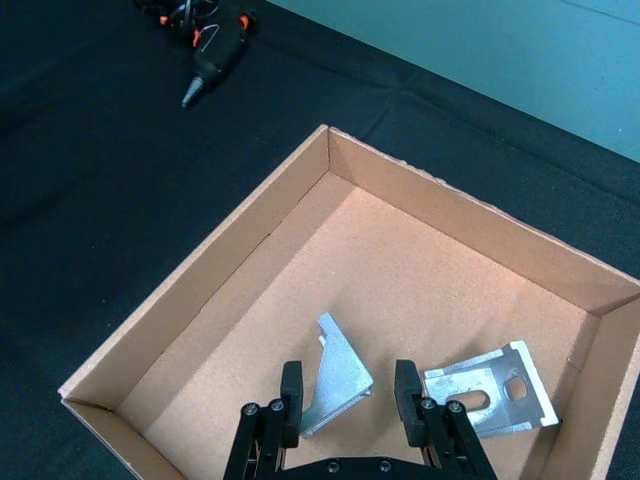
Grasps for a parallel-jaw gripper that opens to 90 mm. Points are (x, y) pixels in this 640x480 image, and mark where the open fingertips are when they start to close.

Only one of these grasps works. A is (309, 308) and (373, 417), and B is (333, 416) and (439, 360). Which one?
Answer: A

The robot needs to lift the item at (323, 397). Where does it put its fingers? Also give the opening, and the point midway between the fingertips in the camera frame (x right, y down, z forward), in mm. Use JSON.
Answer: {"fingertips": [[299, 366], [390, 377]], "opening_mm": 47, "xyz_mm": [13, 66, 199]}

